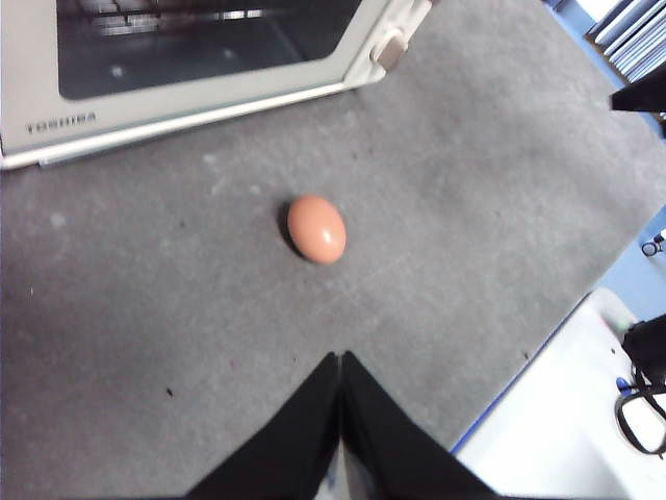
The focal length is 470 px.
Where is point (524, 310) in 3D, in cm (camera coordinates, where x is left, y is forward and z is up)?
(-18.7, 48.2, -6.1)

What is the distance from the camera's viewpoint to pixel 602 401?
0.468 meters

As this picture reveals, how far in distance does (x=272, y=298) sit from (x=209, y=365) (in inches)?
2.72

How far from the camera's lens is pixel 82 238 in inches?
12.60

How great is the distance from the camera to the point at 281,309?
14.20 inches

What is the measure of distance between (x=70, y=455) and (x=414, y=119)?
0.458 metres

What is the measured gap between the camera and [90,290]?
0.307 m

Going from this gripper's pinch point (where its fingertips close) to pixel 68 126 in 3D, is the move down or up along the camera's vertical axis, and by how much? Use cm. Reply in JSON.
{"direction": "up", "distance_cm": 10.8}

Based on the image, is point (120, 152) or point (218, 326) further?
point (120, 152)

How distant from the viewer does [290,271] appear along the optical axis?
0.380 metres

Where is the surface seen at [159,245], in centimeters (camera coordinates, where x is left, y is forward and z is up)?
(13.0, 34.1, 0.4)

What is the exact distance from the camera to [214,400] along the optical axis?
0.310 meters

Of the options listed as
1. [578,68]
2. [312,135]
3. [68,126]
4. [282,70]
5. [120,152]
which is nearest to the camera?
[68,126]

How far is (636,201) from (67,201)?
726mm

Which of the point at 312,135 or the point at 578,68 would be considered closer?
the point at 312,135

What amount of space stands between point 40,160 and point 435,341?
1.075ft

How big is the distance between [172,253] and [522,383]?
0.325 meters

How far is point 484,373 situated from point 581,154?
0.428 m

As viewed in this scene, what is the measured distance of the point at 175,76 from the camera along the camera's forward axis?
12.52 inches

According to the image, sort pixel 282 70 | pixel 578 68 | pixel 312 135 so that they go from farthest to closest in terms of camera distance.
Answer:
pixel 578 68, pixel 312 135, pixel 282 70

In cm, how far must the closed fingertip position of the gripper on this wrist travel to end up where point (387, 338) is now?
27.5

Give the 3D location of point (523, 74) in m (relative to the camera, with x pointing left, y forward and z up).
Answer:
(-0.281, 0.728, 0.270)

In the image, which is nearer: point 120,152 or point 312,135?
point 120,152

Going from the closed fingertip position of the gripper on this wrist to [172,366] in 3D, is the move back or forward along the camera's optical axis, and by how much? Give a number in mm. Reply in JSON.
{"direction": "forward", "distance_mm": 184}

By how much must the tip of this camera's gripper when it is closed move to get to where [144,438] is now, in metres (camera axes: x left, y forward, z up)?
(0.118, 0.159, -0.082)

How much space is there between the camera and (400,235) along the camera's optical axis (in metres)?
0.454

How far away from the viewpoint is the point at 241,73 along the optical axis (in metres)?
0.358
